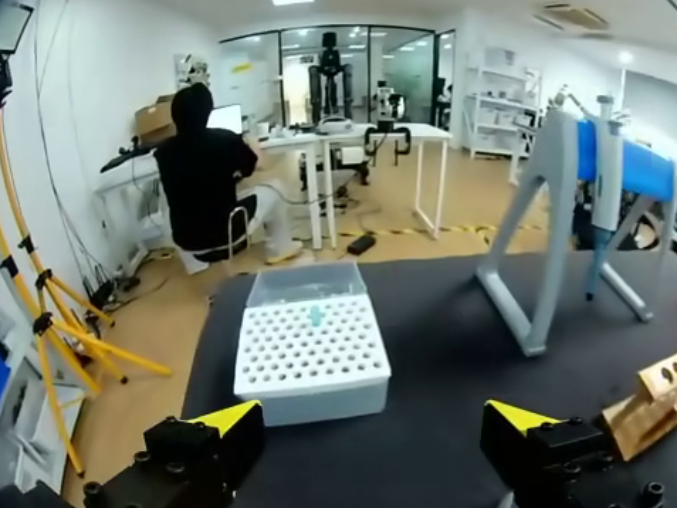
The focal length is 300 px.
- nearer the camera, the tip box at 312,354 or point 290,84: the tip box at 312,354
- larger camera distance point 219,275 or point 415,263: point 219,275
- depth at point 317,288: 0.396 m
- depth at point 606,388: 0.227 m
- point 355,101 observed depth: 5.119 m
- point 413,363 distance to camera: 0.303 m
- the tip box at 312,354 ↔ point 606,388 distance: 0.352 m
